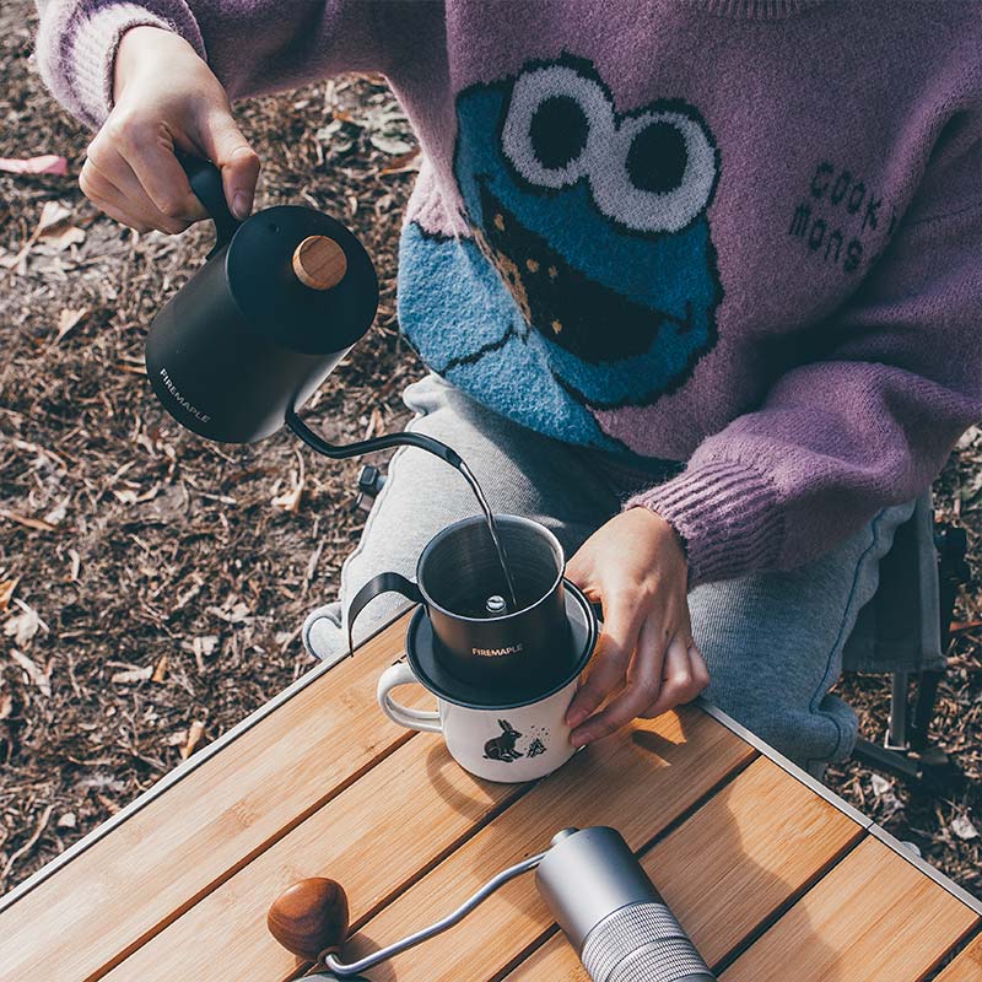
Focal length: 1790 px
> Say the depth of the stainless steel coffee filter at [480, 567]. In m, please. Just the number.
0.987
> The white enamel mug at [490, 730] to the black gooseneck kettle at [264, 324], how far in m? Just the number.
0.250
> I'd like to know the distance between the surface at [654, 840] and the stainless steel coffee filter at [480, 567]. In m, please. Just the number.
0.177
> I want to know how far the white enamel mug at [490, 730] is from the camera. In m, please. Just the number.
0.969
> What distance is the black gooseneck kettle at [264, 324] from the camera at in m? Just the number.
0.962
